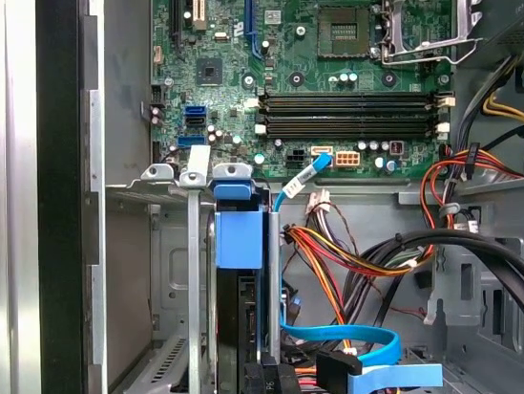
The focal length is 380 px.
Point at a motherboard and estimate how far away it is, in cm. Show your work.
Location: (277, 83)
Edges: (152, 89), (450, 89)
Apparent span = 450 - 152 = 298 px
Physical span ≈ 24.0 cm
Distance from the camera = focal length × physical span / apparent span = 380 × 24.0 / 298 = 30.6 cm
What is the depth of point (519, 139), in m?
0.310
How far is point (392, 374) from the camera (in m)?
0.129
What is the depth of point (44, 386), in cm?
16.0
